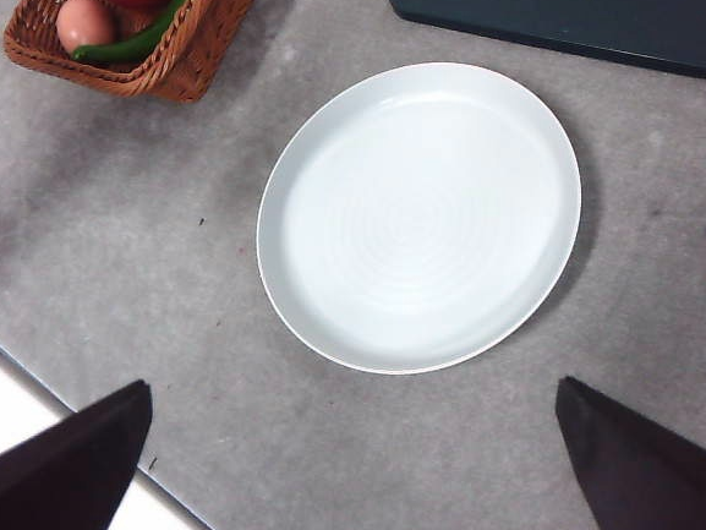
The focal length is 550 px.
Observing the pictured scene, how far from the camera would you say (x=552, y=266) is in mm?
273

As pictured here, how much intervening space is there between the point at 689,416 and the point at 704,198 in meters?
0.104

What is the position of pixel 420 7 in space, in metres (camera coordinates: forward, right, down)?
(0.362, 0.044, -0.168)

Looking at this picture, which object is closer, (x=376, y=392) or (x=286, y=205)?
(x=376, y=392)

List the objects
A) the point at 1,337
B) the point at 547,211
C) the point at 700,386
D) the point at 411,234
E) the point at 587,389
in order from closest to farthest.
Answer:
the point at 587,389
the point at 700,386
the point at 547,211
the point at 411,234
the point at 1,337

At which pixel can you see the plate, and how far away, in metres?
(416,217), 0.321 metres

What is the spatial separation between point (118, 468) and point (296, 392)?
213mm

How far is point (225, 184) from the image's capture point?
0.390 m

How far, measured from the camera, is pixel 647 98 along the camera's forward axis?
11.58 inches

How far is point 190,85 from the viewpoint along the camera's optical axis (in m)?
0.409

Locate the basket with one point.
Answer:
(137, 65)

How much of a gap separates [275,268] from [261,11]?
22.2cm

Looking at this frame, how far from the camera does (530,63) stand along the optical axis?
12.90 inches

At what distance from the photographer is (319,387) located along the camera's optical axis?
0.314 m

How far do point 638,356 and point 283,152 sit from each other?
231 mm

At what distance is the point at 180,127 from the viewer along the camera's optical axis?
425 millimetres

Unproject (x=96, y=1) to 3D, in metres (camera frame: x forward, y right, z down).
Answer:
(0.448, -0.208, -0.213)

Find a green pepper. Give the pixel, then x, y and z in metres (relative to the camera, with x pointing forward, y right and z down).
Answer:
[142, 39], at (0.408, -0.155, -0.166)

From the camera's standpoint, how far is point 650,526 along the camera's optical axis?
9.0cm

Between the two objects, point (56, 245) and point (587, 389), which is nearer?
point (587, 389)
